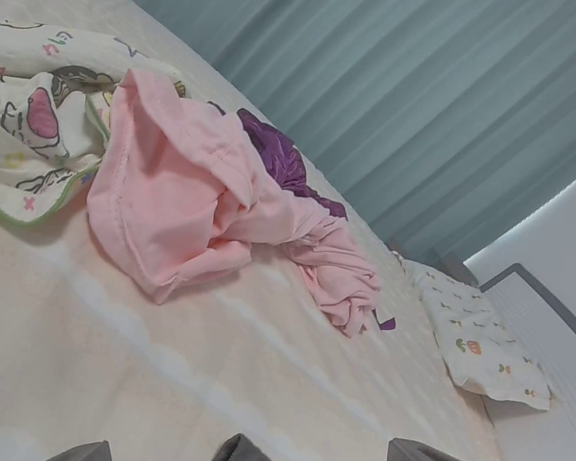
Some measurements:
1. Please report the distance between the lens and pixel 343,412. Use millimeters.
225
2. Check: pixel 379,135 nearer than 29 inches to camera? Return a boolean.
False
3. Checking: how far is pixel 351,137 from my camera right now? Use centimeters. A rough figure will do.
145
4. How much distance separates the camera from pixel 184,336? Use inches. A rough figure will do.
6
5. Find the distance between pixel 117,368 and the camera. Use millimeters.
111
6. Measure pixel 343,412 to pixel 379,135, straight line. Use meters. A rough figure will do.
1.42
